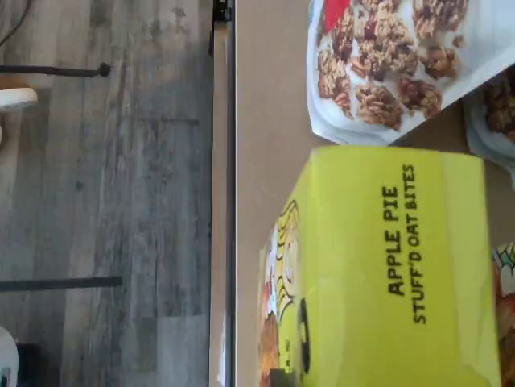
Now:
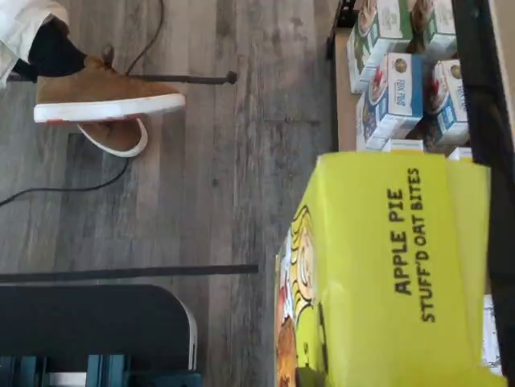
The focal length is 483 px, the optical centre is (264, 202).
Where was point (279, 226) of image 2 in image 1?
[149, 234]
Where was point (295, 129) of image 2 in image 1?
[172, 128]
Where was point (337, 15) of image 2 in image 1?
[213, 8]
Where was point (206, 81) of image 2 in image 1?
[75, 74]
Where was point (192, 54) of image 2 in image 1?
[61, 43]
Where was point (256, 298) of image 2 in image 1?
[118, 313]
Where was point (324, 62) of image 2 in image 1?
[207, 57]
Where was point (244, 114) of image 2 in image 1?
[116, 110]
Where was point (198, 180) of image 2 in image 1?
[59, 183]
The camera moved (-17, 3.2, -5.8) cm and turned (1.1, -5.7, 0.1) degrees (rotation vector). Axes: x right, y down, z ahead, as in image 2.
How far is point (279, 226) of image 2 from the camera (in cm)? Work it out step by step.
Same point in image 1: (149, 234)
Lens distortion: small
With the camera's turn undone = (149, 234) rotated by (-1.1, 5.7, -0.1) degrees = (199, 243)
Shift in x = 199 - 279 = -80 px
Pixels from centre = 199 - 264 = -65 px
Depth = (focal length * move right - pixels from centre * move ahead) / shift = (483 * (-17) - (-65) * (-5.8)) / (-80) = (-8211 - 377) / (-80) = -8588 / (-80) = 107.3 cm
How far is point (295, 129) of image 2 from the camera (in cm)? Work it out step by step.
Same point in image 1: (172, 128)
Lens distortion: small
With the camera's turn undone = (172, 128) rotated by (-1.1, 5.7, -0.1) degrees = (221, 139)
Shift in x = 221 - 295 = -74 px
Pixels from centre = 221 - 264 = -43 px
Depth = (focal length * move right - pixels from centre * move ahead) / shift = (483 * (-17) - (-43) * (-5.8)) / (-74) = (-8211 - 249.4) / (-74) = -8460.4 / (-74) = 114.3 cm
